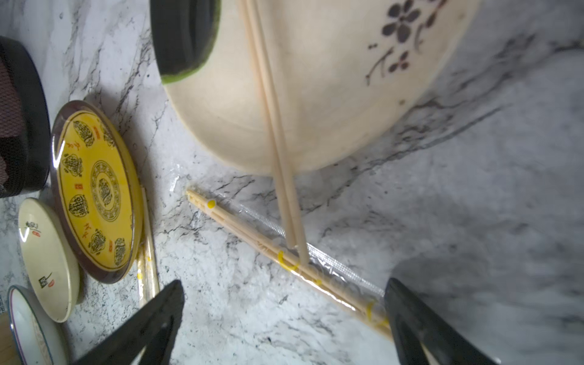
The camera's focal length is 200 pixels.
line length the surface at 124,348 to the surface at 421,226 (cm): 11.4
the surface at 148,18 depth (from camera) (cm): 14.4
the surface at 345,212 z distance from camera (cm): 9.9
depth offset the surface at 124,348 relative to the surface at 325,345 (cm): -5.3
